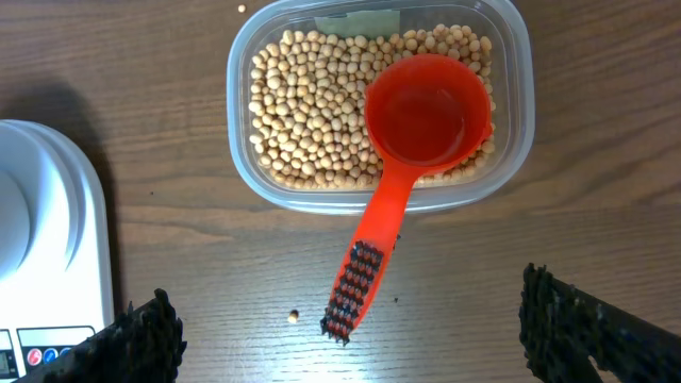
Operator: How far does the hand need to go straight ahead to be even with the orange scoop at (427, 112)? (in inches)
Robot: 4.7 inches.
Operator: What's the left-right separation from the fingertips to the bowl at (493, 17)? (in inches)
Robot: Right: 3.2 inches.
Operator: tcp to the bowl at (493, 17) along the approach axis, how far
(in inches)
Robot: 5.1 inches.
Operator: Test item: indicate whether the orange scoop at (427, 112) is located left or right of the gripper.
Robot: Right.
